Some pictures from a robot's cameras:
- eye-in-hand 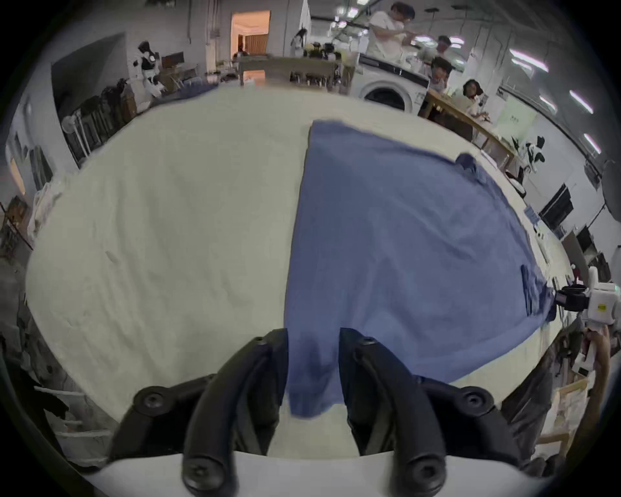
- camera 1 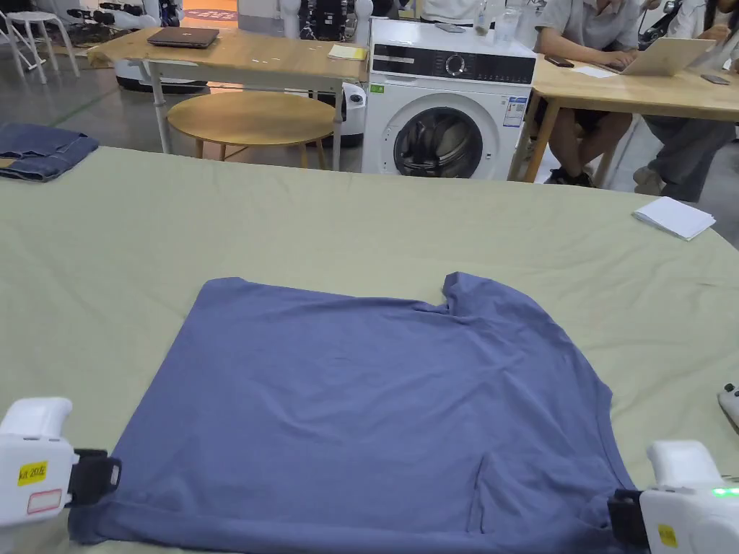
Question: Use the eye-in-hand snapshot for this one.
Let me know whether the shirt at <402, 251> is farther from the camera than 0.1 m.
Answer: Yes.

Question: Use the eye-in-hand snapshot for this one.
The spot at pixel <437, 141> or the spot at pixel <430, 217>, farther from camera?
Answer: Of the two, the spot at pixel <437, 141> and the spot at pixel <430, 217>, the farther is the spot at pixel <437, 141>.

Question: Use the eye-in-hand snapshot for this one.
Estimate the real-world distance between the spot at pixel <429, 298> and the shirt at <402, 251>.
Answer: Between the spot at pixel <429, 298> and the shirt at <402, 251>, the distance is 0.065 m.

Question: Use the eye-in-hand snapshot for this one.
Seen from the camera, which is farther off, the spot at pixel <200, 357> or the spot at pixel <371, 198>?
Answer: In terms of distance to the camera, between the spot at pixel <200, 357> and the spot at pixel <371, 198> the larger belongs to the spot at pixel <371, 198>.

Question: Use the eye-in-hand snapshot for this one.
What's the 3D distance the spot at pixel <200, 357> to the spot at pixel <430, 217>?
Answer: The vector from the spot at pixel <200, 357> to the spot at pixel <430, 217> has a length of 0.339 m.

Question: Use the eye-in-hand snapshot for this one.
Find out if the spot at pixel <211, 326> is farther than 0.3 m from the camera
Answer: No.

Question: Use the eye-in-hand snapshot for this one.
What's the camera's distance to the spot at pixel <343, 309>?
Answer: The distance between the lens and the spot at pixel <343, 309> is 0.164 m.

